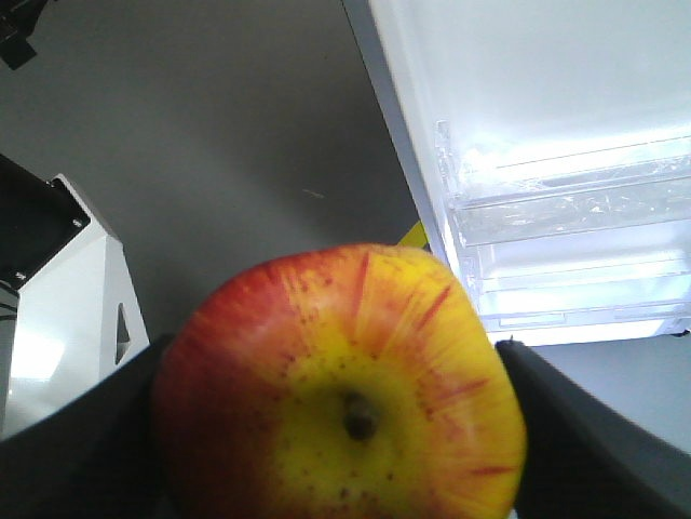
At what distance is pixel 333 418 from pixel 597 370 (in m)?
1.069

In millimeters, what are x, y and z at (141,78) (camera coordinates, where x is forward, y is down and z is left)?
(1773, -540, 669)

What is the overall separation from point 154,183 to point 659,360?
4.302 ft

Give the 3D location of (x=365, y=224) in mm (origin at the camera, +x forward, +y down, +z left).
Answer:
(1286, -43, -48)

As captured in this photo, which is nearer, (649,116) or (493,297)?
(649,116)

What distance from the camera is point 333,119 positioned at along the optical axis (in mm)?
1455

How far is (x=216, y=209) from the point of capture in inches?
56.51

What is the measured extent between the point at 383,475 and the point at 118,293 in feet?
1.563

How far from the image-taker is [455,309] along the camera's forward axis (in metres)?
0.095

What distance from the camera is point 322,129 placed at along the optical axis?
1.449 m

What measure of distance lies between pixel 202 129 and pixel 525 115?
51.24 inches

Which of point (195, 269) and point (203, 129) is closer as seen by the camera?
point (195, 269)

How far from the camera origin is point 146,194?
1.535 metres

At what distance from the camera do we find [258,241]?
4.410 ft

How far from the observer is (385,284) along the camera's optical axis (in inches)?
3.69

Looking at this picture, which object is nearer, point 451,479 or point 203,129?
point 451,479

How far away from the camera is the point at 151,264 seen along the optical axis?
141.6cm
